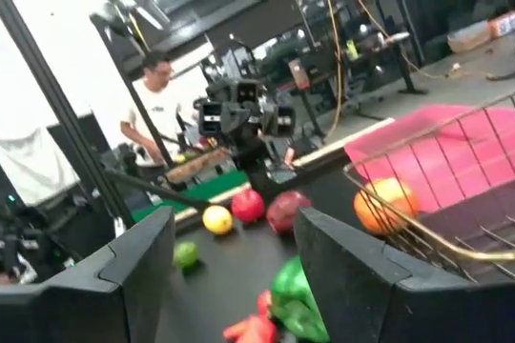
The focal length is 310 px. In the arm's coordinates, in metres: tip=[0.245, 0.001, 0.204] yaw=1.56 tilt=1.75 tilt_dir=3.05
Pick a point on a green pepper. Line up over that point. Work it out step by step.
Green pepper: pixel (294, 309)
Going straight down, the gripper lands: below the image
Offset right in the image ≈ -0.001 m
Offset up in the image ≈ 0.171 m
Image right, in the arm's axes = (cos(yaw), sin(yaw)) = (cos(1.56), sin(1.56)) = (0.011, 1.000)
Image up, in the arm's axes = (-sin(yaw), cos(yaw)) = (-1.000, 0.011)
Move = offset right · image right + offset up · image up = -0.001 · (0.011, 1.000) + 0.171 · (-1.000, 0.011) = (-0.171, 0.001) m
Target = tip + move = (0.245, 0.001) + (-0.171, 0.001) = (0.074, 0.002) m
Length of the move = √((-0.171)² + 0.001²) = 0.171 m
Lined up already (within 0.02 m)? 0.171 ≥ 0.02, so no
